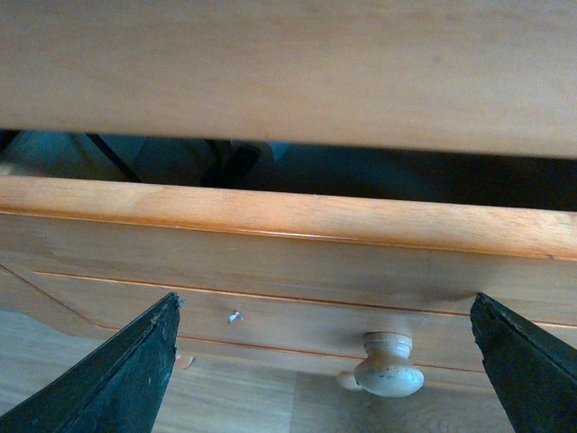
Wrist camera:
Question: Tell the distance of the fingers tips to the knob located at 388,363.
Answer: Distance is 3.7 centimeters.

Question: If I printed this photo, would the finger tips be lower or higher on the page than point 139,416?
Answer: The finger tips are higher in the photo.

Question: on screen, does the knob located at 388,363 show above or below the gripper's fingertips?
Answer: In the photo, the knob located at 388,363 is below the gripper's fingertips.

